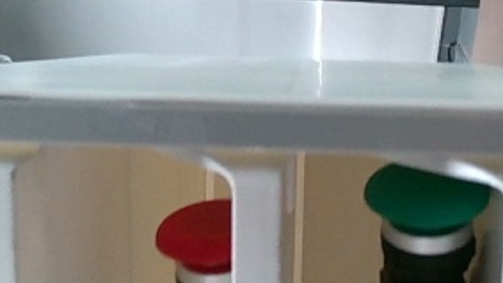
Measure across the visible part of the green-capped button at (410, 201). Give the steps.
Real span ≈ 3.4 cm
Edges: (365, 190), (476, 217)
Apparent span = √((476 − 365)² + (217 − 190)²) = 114 px
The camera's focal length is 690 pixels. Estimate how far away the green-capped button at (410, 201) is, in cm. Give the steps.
Distance from the camera = focal length × real span / apparent span = 690 × 3.4 / 114 = 20.6 cm
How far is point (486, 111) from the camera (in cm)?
16.3
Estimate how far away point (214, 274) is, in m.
0.212
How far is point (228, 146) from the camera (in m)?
0.163
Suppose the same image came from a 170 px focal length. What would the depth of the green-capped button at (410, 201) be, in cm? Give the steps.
Distance from the camera = focal length × real span / apparent span = 170 × 3.4 / 114 = 5.1 cm
